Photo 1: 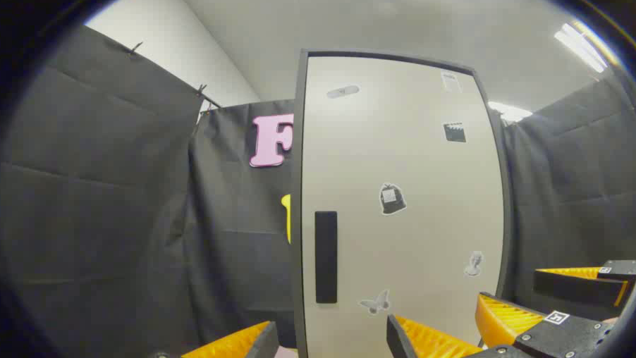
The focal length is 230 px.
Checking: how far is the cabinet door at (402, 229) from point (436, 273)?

around 0.113 m

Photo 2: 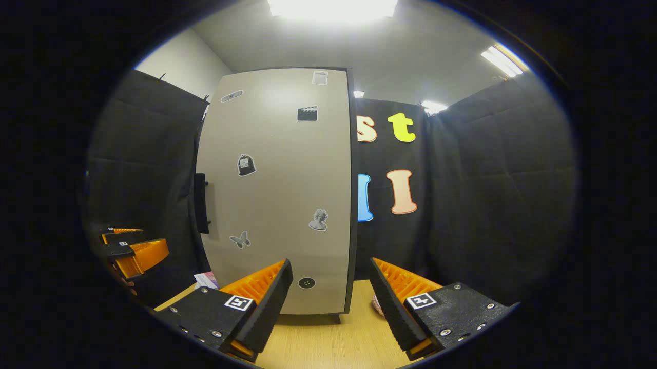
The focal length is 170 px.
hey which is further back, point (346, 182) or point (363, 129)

point (363, 129)

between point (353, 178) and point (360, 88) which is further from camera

point (360, 88)

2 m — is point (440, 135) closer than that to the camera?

yes

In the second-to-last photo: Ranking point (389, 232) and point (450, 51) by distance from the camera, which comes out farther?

point (450, 51)

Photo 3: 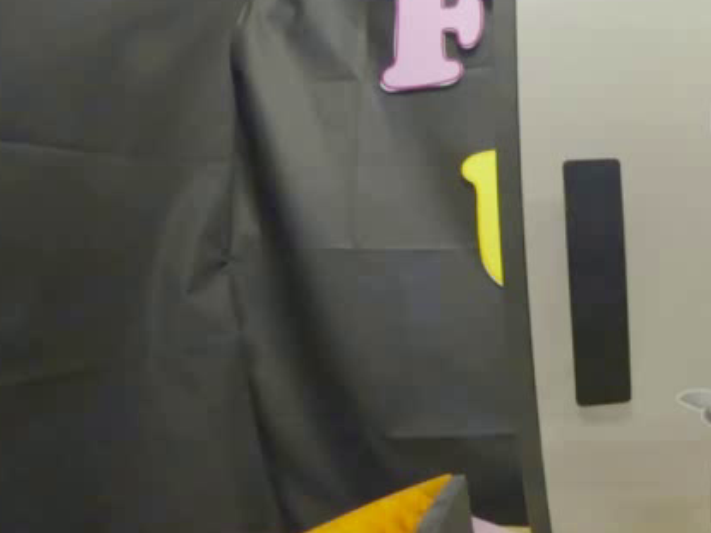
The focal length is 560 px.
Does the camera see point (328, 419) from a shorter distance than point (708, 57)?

no

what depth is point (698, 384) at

around 0.307 m

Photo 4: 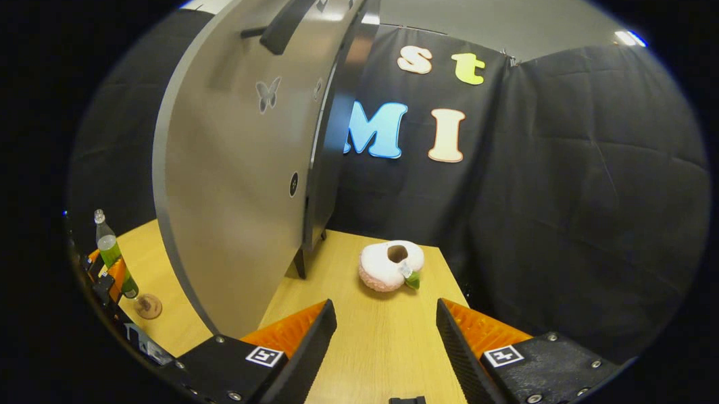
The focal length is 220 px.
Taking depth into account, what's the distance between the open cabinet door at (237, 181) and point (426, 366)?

around 0.439 m

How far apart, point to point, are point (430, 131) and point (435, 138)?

around 0.044 m

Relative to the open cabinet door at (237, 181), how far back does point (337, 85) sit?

around 0.215 m

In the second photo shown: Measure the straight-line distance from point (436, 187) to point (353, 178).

around 0.826 m

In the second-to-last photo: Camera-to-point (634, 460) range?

around 0.330 m

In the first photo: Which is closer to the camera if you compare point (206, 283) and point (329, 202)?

point (329, 202)

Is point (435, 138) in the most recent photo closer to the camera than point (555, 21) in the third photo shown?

no

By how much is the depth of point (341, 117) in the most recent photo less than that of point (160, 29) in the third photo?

0.472 m

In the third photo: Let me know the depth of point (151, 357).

around 0.970 m

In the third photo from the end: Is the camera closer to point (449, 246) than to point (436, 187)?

yes

